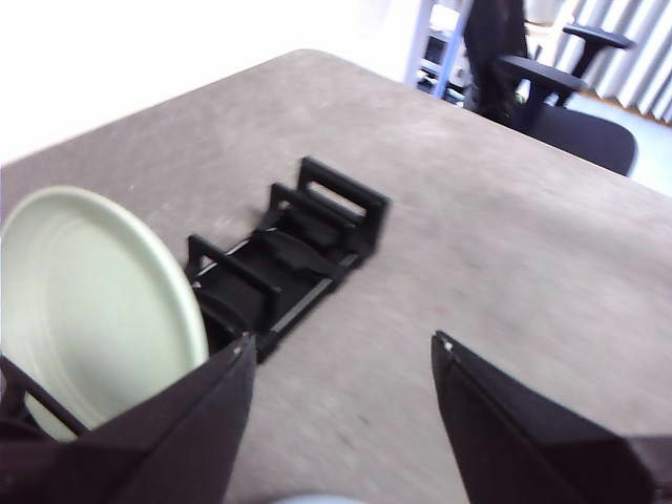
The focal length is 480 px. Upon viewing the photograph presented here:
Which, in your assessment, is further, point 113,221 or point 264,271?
point 264,271

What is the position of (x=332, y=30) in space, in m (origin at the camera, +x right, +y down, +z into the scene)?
(-0.025, -0.477, 1.028)

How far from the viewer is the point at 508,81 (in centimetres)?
144.1

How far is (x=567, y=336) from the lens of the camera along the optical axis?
1.670 feet

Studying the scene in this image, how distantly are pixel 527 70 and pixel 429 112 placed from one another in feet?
1.92

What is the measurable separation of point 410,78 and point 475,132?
0.78m

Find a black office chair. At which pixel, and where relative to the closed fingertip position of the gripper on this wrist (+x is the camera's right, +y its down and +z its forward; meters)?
(546, 100), offset (0.536, -0.431, 1.136)

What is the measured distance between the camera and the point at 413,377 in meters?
0.44

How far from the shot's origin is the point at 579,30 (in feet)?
5.23

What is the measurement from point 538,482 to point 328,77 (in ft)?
2.92

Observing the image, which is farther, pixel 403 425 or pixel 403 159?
pixel 403 159

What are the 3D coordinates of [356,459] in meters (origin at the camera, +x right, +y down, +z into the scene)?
(0.010, 0.166, 0.383)

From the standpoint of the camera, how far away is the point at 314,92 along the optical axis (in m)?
0.83

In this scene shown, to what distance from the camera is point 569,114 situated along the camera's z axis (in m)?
1.65

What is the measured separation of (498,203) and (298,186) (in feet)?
0.96

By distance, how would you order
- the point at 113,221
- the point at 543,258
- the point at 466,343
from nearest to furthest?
the point at 113,221, the point at 466,343, the point at 543,258

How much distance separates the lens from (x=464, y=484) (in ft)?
0.36

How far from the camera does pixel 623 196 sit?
0.73 meters
